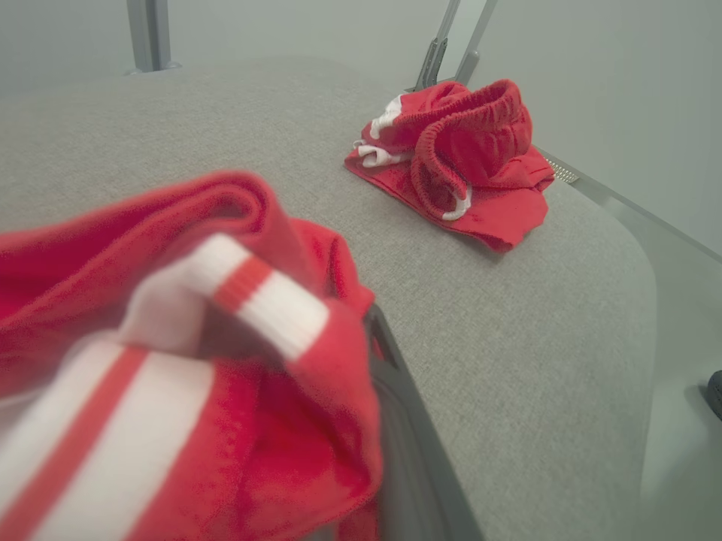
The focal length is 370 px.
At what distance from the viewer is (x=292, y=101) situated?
342 mm

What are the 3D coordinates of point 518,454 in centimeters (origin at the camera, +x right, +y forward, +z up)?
(7.8, 17.8, -9.2)

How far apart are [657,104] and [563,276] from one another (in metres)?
0.868

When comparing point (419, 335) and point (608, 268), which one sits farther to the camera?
point (608, 268)

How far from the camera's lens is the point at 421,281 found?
0.227 m

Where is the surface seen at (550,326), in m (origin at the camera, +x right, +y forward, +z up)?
(0.130, 0.251, -0.039)

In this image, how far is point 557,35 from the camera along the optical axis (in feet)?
3.341

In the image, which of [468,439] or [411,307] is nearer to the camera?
[468,439]

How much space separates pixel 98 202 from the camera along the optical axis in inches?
7.31

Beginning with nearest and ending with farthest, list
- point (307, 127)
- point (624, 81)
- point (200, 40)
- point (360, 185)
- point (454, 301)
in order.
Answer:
point (454, 301)
point (360, 185)
point (307, 127)
point (200, 40)
point (624, 81)

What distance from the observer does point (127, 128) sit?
239 millimetres

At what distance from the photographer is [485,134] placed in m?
0.233

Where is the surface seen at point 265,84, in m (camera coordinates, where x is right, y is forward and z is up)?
(-0.091, 0.353, 0.176)

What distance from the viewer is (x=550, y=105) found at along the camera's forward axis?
1034 mm

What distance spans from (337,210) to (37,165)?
0.167 meters

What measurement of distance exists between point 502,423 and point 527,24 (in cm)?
123.8

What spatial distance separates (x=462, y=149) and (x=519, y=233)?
0.241 feet

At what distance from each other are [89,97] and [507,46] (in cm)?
120.3

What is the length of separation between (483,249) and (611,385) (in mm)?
125

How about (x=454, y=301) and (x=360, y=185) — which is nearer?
(x=454, y=301)

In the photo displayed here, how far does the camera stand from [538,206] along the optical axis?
0.290m

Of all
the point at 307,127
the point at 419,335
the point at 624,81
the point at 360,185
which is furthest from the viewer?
the point at 624,81

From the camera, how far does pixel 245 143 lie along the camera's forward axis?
0.266 m
